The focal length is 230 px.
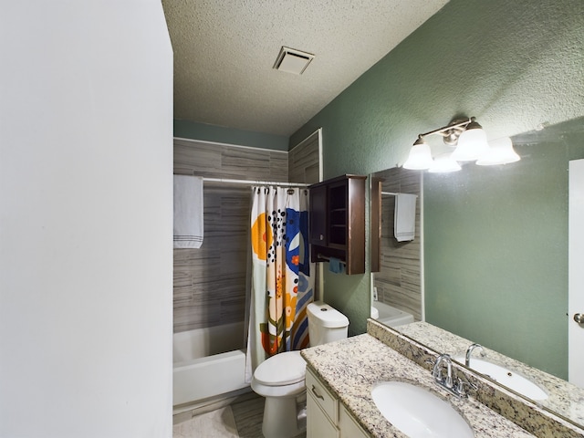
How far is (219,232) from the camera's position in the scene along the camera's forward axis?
2490mm

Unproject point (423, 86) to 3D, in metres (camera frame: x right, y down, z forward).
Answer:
(0.68, -0.68, 1.19)

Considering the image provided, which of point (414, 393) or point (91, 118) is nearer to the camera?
point (91, 118)

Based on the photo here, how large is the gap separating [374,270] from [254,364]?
1292mm

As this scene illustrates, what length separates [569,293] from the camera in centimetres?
75

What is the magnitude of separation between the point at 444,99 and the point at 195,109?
192cm

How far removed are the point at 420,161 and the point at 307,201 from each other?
116 centimetres

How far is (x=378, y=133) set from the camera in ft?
4.87

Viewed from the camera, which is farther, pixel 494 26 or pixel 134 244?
pixel 494 26

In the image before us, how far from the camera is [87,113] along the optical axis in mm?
291

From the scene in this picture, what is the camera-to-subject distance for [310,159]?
2266mm

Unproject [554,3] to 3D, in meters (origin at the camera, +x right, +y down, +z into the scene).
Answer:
(0.87, -0.72, 0.77)

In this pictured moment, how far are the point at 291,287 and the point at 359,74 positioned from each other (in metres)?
1.74

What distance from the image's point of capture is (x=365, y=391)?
945mm

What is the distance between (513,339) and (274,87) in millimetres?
1948

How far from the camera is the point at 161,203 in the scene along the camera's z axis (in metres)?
0.67

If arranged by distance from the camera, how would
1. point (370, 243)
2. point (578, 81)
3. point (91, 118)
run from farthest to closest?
point (370, 243)
point (578, 81)
point (91, 118)

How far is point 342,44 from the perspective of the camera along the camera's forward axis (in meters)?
1.31

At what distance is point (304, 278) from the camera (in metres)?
2.17

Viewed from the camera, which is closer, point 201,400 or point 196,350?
point 201,400

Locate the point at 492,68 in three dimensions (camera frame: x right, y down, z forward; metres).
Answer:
(0.80, -0.60, 0.93)

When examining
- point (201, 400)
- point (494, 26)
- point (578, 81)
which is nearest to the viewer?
point (578, 81)

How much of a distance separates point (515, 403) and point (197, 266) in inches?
94.1
